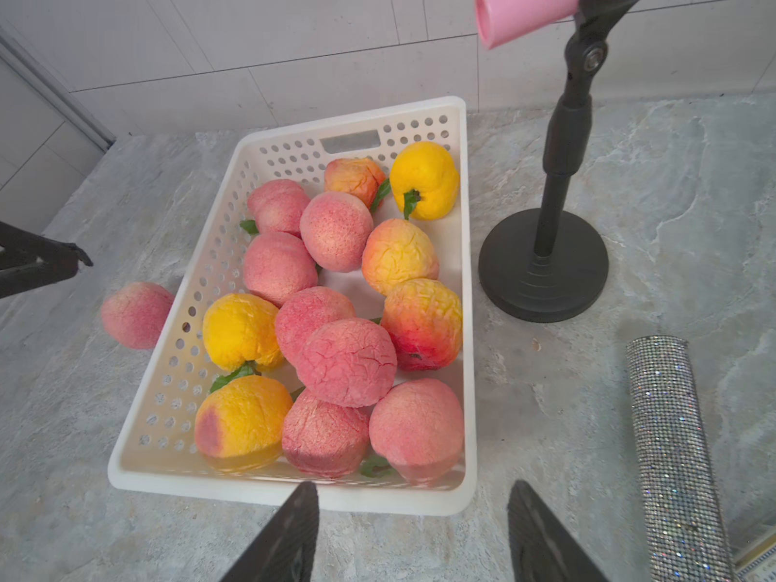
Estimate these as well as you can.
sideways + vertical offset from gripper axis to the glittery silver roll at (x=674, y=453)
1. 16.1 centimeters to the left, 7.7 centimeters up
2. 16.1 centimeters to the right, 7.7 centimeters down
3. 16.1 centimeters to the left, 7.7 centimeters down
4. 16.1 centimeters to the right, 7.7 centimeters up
2
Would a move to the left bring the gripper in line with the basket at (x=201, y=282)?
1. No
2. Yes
2
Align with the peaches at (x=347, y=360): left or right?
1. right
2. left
2
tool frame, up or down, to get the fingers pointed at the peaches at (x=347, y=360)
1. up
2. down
2
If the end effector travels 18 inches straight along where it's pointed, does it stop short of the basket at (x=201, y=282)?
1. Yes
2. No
2
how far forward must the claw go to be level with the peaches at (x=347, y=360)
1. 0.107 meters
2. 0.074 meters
1
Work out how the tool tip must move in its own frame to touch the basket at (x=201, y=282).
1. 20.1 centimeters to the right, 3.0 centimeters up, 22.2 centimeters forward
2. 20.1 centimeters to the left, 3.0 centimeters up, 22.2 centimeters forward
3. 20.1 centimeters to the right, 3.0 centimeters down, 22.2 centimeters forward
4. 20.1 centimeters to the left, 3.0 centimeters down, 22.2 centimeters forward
4
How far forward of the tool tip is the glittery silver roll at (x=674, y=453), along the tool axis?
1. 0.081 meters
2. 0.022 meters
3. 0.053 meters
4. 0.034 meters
1
